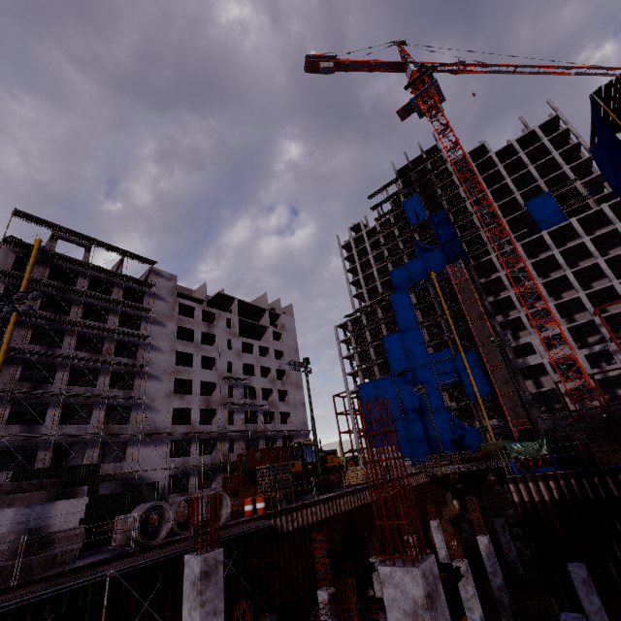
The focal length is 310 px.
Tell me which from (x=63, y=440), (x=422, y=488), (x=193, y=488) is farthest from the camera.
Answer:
(x=193, y=488)

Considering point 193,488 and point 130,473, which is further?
point 193,488

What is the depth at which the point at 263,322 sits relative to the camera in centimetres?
6419

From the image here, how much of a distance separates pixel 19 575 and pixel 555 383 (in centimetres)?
5463

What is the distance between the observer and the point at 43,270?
35750 mm

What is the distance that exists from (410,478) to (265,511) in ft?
68.5

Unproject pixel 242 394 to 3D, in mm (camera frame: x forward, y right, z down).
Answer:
(50531, -11133, 13659)

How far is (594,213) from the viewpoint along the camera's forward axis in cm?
4944

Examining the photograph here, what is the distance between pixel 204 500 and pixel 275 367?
42.1 meters

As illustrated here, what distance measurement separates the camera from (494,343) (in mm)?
31531

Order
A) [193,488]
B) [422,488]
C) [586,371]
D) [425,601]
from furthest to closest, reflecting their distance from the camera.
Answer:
[586,371]
[193,488]
[422,488]
[425,601]

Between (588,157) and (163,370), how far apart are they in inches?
3084

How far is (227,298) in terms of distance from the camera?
2288 inches

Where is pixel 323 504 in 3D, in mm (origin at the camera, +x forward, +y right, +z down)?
(23016, 971, 14349)

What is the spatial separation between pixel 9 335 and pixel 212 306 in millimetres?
31995

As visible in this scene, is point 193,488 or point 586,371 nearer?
point 193,488

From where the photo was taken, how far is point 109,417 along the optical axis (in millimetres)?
42125

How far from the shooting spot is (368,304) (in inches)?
2975

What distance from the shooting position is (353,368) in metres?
74.0

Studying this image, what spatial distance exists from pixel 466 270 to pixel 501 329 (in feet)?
39.3

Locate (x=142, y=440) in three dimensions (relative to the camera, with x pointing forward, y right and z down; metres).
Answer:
(37.00, -20.06, 15.44)

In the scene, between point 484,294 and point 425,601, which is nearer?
point 425,601

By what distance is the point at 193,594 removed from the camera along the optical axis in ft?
21.4
